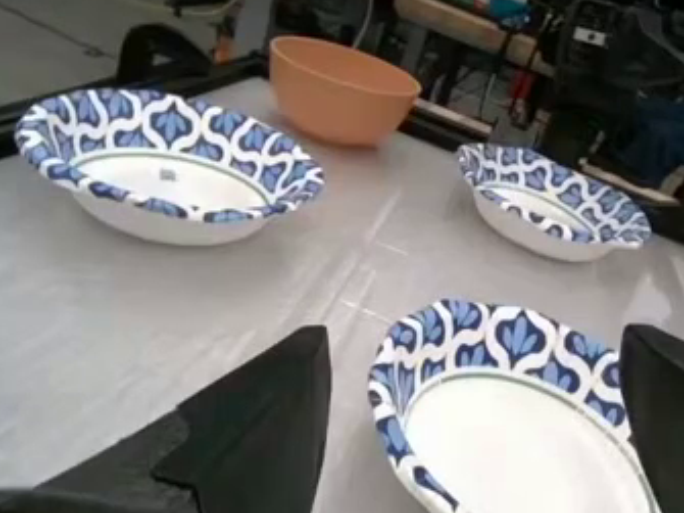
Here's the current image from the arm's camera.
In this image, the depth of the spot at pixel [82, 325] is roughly 34 centimeters.
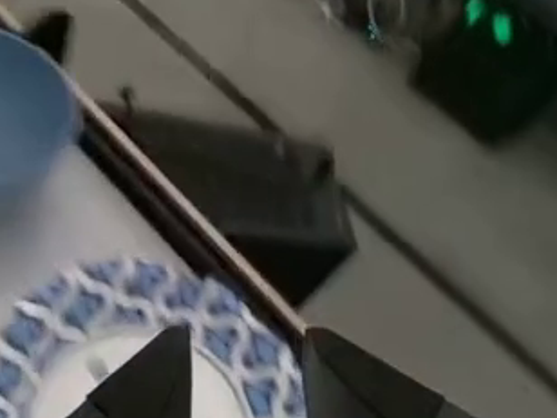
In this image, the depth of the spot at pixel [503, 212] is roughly 224 centimeters.
